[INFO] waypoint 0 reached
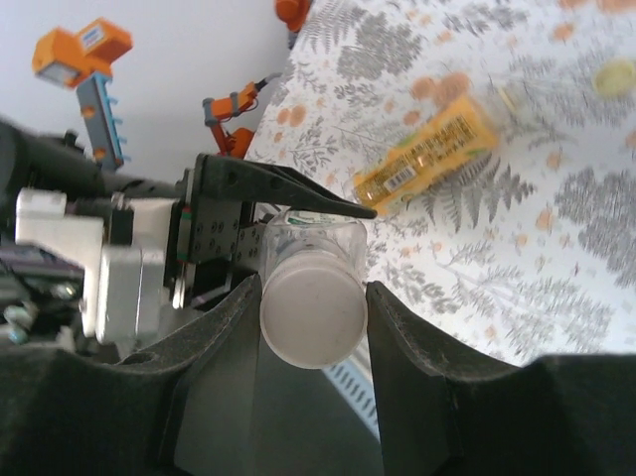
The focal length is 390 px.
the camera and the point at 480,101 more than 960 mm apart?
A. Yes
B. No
B.

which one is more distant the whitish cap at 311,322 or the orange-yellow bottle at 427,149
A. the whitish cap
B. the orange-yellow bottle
B.

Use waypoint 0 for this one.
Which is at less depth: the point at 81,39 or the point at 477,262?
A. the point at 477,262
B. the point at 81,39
A.

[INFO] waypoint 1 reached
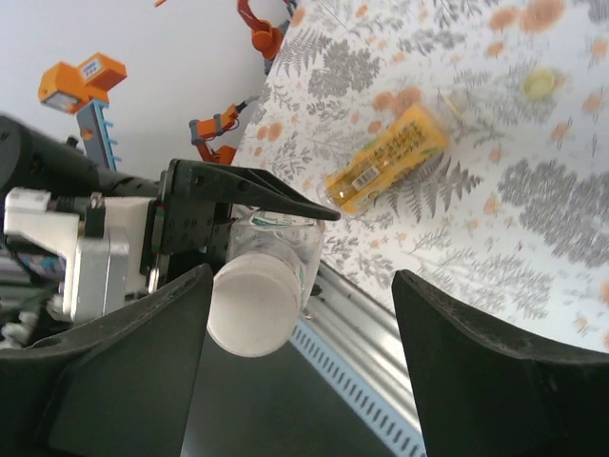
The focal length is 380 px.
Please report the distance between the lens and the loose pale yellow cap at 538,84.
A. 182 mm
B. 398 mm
B.

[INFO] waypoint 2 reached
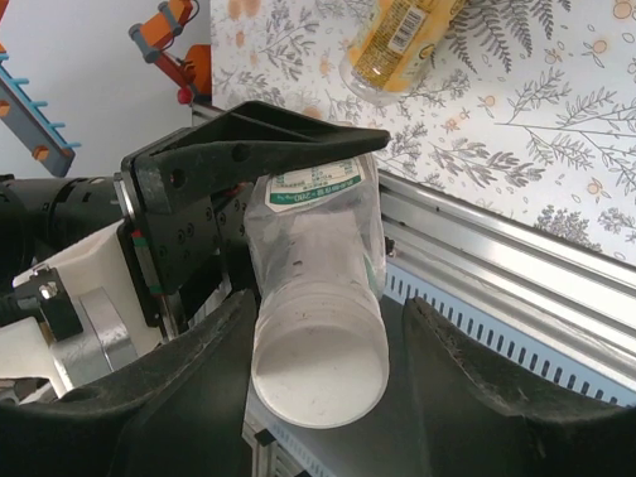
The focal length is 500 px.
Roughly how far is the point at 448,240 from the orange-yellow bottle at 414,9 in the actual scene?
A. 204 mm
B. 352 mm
A.

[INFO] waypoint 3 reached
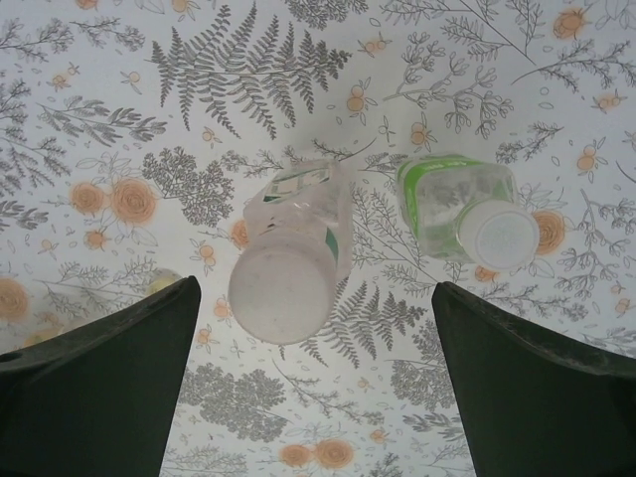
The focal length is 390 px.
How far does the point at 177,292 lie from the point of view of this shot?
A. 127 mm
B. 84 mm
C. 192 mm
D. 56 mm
A.

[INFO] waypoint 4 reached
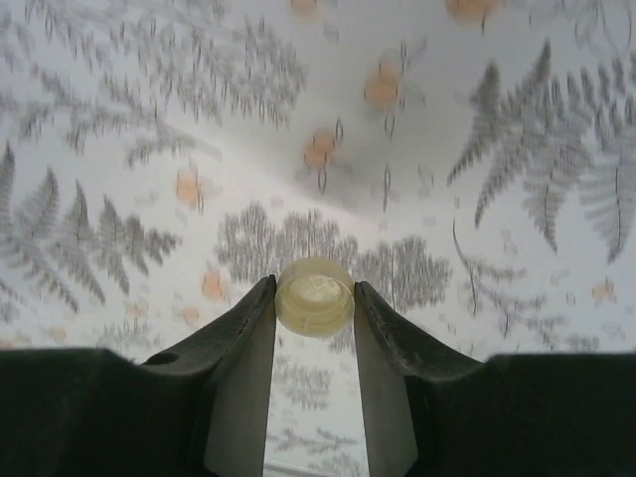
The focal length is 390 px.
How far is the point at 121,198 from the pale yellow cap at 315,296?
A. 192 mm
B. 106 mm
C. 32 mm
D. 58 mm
B.

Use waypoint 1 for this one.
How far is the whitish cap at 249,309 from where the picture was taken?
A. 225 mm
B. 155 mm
B.

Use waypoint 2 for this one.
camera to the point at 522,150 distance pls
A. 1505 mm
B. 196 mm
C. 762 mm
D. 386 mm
D.

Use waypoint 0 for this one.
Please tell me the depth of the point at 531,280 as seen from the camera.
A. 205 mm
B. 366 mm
B.

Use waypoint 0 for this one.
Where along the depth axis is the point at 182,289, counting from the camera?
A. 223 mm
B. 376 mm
A.

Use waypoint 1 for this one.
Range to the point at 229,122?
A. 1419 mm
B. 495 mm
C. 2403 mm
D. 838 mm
D.

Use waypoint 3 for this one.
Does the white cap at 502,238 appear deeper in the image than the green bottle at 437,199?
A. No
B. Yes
A.

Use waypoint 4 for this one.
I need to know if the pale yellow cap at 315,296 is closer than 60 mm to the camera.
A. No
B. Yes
A.

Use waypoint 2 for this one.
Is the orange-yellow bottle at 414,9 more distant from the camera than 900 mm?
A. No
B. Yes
A.

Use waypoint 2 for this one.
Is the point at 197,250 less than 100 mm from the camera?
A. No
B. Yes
A.

